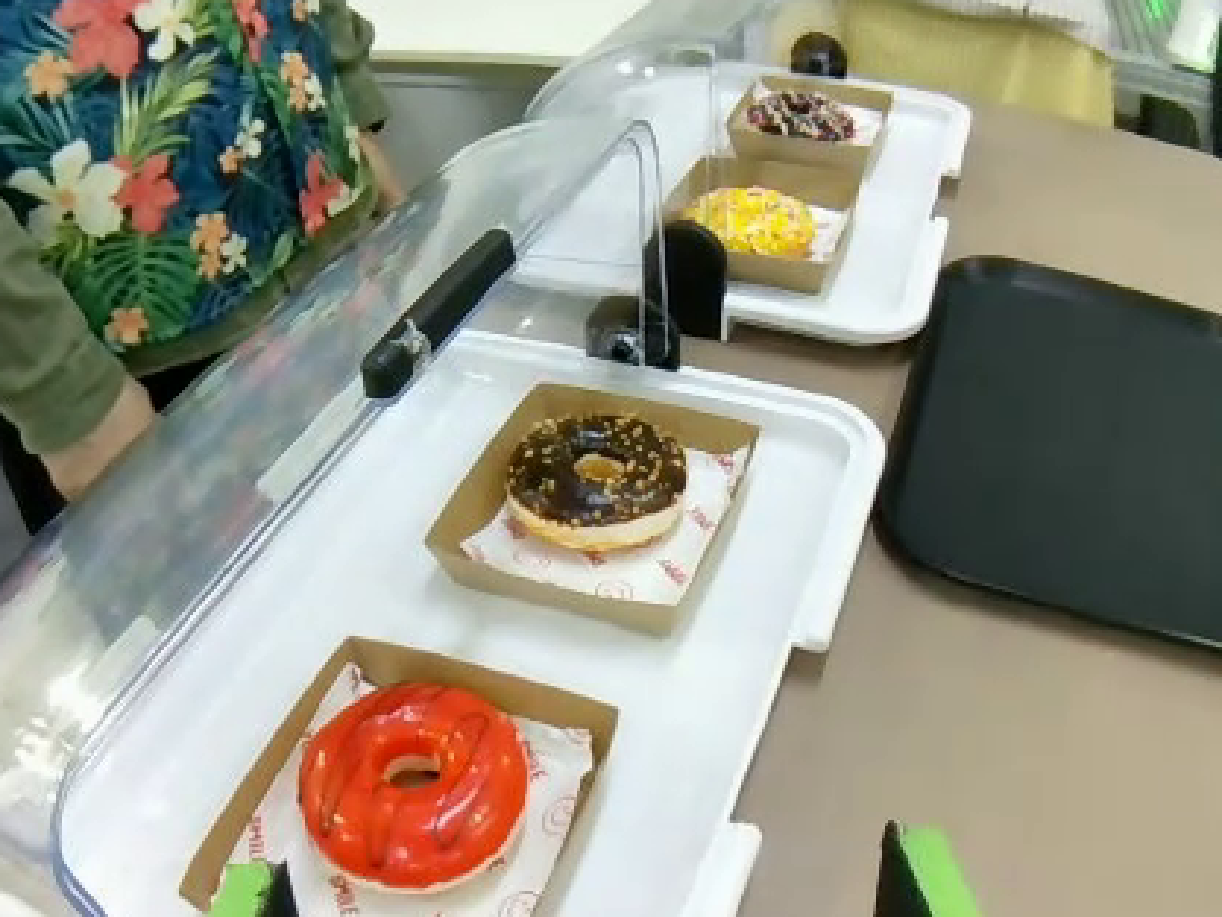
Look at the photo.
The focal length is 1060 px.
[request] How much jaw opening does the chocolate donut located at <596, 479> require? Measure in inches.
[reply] 3.6
